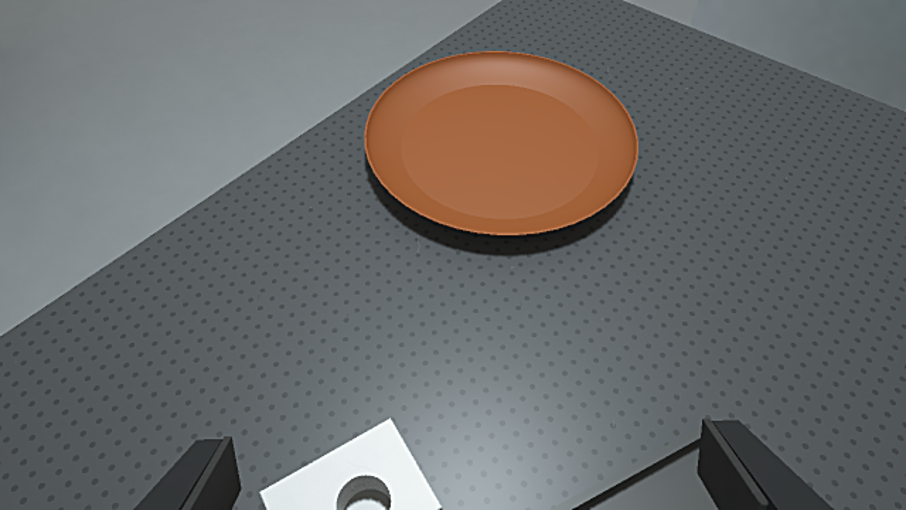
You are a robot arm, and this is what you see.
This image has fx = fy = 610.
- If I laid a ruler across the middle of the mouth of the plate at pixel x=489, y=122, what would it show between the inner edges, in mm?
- About 191 millimetres.
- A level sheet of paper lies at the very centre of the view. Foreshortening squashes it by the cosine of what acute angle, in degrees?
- About 38 deg.
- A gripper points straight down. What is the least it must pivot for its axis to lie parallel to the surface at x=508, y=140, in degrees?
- About 90 deg.
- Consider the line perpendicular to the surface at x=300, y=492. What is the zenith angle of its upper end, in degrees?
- About 0 deg.
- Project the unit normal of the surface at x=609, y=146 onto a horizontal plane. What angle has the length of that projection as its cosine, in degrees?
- About 69 deg.
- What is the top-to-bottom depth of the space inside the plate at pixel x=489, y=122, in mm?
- About 14 millimetres.
